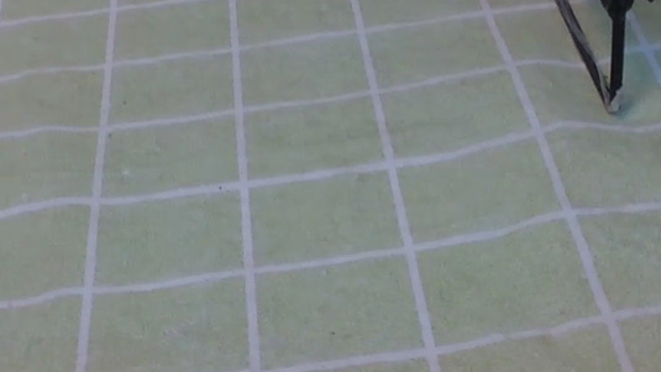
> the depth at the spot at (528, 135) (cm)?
36
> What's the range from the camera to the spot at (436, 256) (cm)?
32
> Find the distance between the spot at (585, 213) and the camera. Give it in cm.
33
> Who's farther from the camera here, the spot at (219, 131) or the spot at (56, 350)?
spot at (219, 131)
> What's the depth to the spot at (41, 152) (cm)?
38
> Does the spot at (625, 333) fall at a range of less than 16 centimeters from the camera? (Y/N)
N
